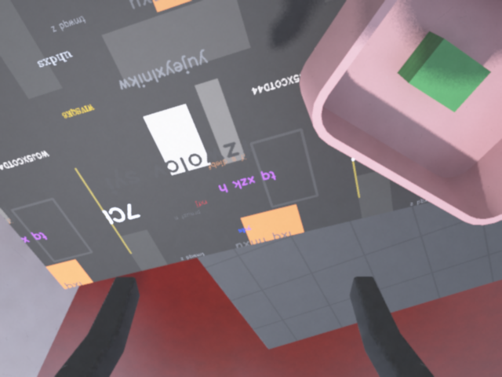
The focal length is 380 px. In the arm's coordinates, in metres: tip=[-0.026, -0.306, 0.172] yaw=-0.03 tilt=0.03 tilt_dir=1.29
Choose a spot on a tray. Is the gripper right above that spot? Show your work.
Tray: at (403, 114)
Going straight down, the gripper lands at: (243, 111)
Offset right in the image: about 0.095 m
Offset up in the image: about 0.001 m
Image right, in the arm's axes = (cos(yaw), sin(yaw)) = (cos(-0.03), sin(-0.03)) = (1.000, -0.030)
Image up, in the arm's axes = (-sin(yaw), cos(yaw)) = (0.030, 1.000)
Move = offset right * image right + offset up * image up = 0.095 * (1.000, -0.030) + 0.001 * (0.030, 1.000) = (0.095, -0.002) m
New position = tip + move = (-0.026, -0.306) + (0.095, -0.002) = (0.069, -0.308) m
Distance to move = sqrt(0.095^2 + (-0.002)^2) = 0.095 m
Lined up (within 0.02 m)? 0.095 >= 0.02, so no
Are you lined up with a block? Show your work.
Block: at (443, 71)
Going straight down, the gripper lands at: (243, 111)
Offset right in the image: about 0.102 m
Offset up in the image: about 0.031 m
Image right, in the arm's axes = (cos(yaw), sin(yaw)) = (cos(-0.03), sin(-0.03)) = (1.000, -0.030)
Image up, in the arm's axes = (-sin(yaw), cos(yaw)) = (0.030, 1.000)
Move = offset right * image right + offset up * image up = 0.102 * (1.000, -0.030) + 0.031 * (0.030, 1.000) = (0.103, 0.028) m
New position = tip + move = (-0.026, -0.306) + (0.103, 0.028) = (0.077, -0.278) m
Distance to move = sqrt(0.103^2 + 0.028^2) = 0.107 m
Lined up (within 0.02 m)? 0.107 >= 0.02, so no
